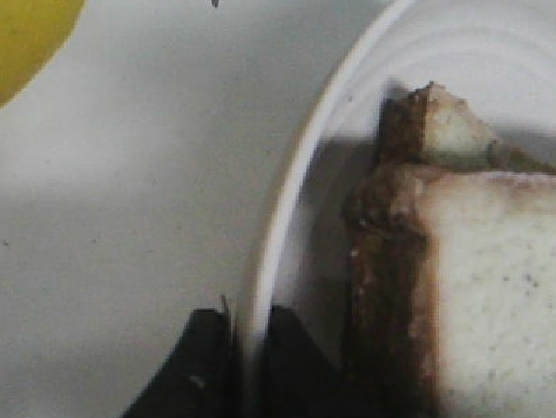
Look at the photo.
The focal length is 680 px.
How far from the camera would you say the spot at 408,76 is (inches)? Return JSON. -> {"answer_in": 6.9}
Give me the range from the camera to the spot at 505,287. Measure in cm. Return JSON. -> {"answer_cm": 13.5}
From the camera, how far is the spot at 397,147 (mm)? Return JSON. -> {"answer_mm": 165}
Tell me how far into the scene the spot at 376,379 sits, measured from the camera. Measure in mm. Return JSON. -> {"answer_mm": 136}
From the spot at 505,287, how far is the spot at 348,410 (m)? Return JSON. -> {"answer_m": 0.059}
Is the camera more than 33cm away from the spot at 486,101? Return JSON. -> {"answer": false}
